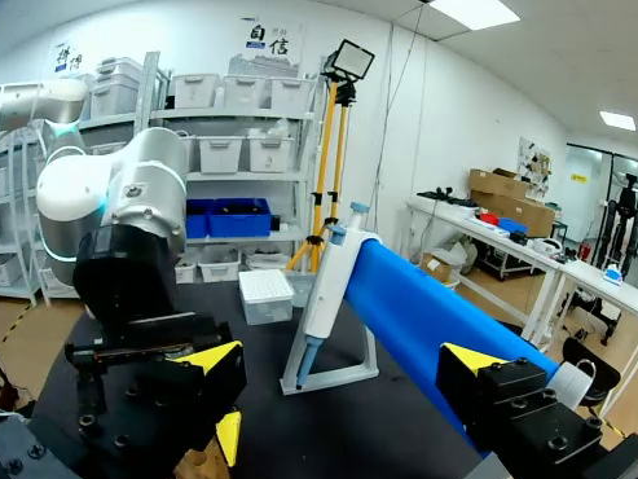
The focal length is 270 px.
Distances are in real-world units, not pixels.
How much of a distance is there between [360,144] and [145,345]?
2488 millimetres

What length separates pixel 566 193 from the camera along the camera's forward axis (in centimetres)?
376.3

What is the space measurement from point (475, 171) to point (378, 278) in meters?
3.130

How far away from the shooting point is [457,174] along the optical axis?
2864mm

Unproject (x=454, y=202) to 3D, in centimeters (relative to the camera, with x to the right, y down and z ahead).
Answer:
(111.4, -31.6, 204.5)

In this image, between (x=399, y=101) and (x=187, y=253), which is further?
(x=399, y=101)

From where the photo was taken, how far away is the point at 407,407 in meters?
0.352

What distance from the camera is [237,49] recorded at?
182.2cm

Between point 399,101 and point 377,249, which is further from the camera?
point 399,101

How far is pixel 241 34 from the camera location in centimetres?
177.8

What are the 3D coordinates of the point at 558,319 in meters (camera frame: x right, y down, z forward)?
(2.305, 0.757, 1.800)

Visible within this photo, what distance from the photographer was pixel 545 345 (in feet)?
4.745

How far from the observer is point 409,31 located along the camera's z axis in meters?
2.149

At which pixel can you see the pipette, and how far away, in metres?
[334,278], 0.264 metres

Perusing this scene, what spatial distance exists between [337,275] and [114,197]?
0.235 metres

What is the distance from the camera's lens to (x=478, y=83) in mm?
2569

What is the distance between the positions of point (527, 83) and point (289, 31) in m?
3.154
